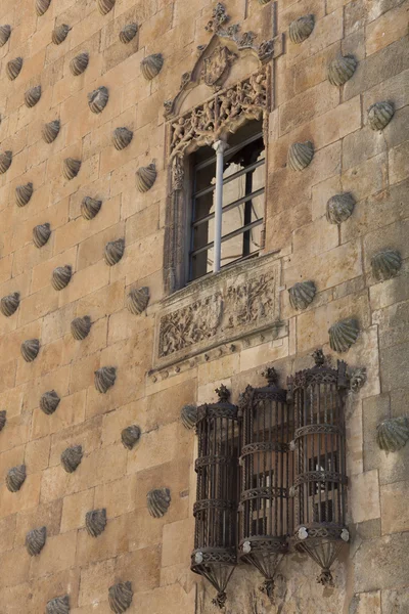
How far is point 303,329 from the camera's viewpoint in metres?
11.8

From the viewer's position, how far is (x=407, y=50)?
12031 millimetres

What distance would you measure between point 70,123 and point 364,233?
5.67 m

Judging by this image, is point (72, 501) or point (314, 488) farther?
point (72, 501)

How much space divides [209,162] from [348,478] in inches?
185

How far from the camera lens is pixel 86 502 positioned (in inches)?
522

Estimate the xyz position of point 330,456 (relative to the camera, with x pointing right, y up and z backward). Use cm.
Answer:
(107, -127, -1073)

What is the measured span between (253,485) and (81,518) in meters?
2.72

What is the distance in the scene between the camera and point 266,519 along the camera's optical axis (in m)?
11.0

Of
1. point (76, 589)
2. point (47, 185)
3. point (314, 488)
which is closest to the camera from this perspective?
point (314, 488)

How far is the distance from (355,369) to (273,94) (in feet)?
11.7

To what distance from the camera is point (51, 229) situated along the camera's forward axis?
1552 cm

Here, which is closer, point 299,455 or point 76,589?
point 299,455

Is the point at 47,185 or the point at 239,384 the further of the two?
the point at 47,185

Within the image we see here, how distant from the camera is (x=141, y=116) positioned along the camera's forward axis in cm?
1488

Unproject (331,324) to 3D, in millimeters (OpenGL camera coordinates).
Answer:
(1153, -162, -11492)

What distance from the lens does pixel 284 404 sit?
11398mm

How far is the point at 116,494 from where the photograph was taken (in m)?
12.9

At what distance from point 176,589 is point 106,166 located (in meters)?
5.45

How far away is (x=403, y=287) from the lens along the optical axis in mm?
11070

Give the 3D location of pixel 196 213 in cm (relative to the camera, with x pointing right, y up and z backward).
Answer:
(-8, 103, -1398)

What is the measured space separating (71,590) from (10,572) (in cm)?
113

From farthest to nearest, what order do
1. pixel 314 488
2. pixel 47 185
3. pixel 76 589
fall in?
pixel 47 185 > pixel 76 589 > pixel 314 488
